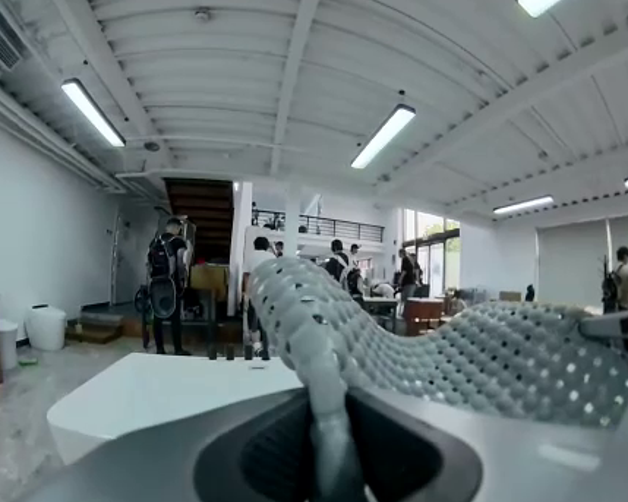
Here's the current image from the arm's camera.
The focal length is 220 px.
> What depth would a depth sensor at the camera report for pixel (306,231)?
Around 5.52 m.
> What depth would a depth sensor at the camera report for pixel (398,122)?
Around 1.88 m.
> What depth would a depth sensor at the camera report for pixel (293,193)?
Around 3.63 m.
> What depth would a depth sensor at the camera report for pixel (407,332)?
Around 3.94 m.
